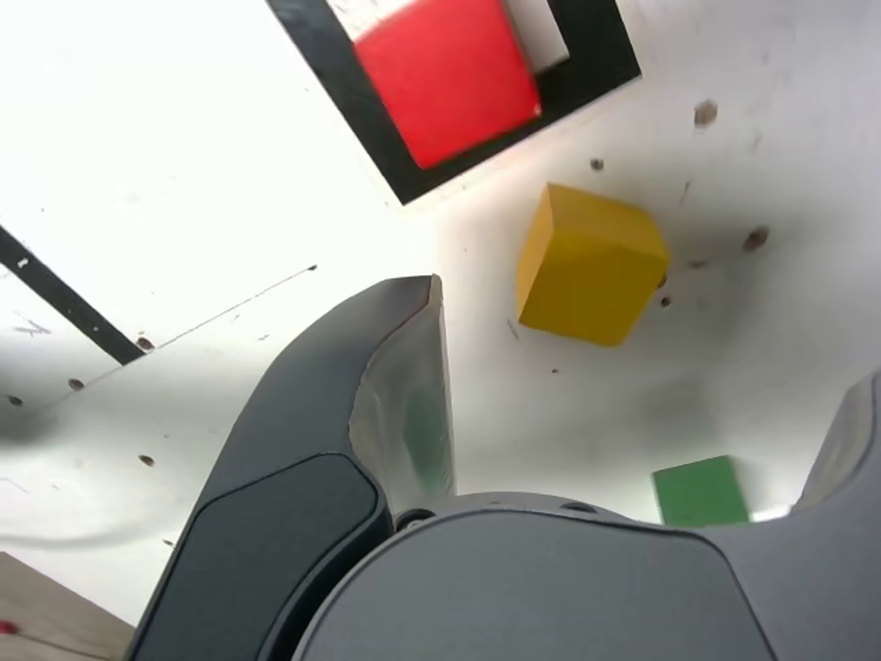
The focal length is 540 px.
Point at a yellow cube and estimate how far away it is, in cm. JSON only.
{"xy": [591, 263], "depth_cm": 17.7}
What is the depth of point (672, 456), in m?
0.287
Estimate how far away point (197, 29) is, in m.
0.185
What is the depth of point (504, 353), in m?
0.257
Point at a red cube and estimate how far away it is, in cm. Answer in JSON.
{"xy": [449, 75], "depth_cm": 14.8}
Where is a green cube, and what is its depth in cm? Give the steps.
Position in the image: (702, 490)
Endpoints: (660, 506), (740, 487)
Size in the image = √((740 - 660)² + (506 - 487)²) = 82 px
Actual size ≈ 4.0 cm
Distance = focal length · actual size / size in the image = 540 · 4.0 / 82 = 26.3 cm
